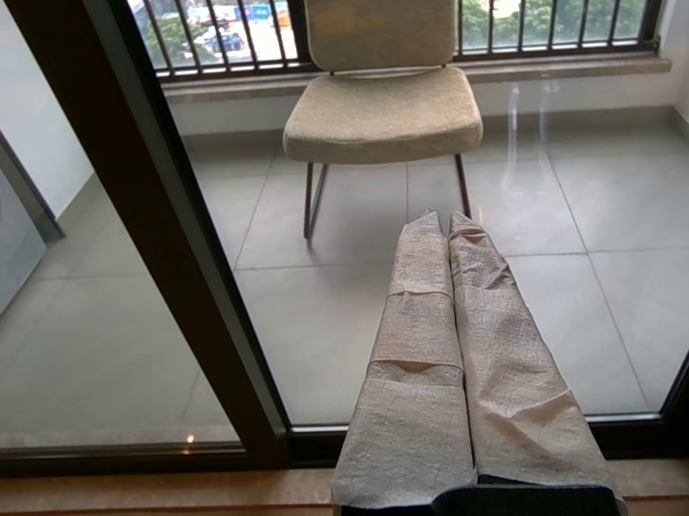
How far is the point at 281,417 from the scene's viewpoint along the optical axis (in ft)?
3.606

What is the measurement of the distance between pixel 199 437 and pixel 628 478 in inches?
35.43

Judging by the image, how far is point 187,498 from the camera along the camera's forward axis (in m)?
1.130

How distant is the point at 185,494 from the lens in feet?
3.725

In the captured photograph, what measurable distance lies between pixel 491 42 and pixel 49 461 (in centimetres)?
172.0

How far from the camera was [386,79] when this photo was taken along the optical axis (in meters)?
1.565

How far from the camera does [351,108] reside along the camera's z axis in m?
1.513

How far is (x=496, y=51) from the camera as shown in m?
1.756

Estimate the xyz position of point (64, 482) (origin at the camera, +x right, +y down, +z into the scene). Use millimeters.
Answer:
(-600, 487, 1181)

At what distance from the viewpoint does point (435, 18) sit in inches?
59.80

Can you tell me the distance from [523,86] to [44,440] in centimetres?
172.7

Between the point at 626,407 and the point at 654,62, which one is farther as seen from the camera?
the point at 654,62

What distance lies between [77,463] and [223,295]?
63.4cm

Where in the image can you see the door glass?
[608,285]

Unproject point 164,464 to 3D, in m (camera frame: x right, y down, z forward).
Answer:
(-0.384, 0.445, 1.156)

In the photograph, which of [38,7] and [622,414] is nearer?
[38,7]

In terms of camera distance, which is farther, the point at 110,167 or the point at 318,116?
the point at 318,116

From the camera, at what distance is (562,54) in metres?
1.746
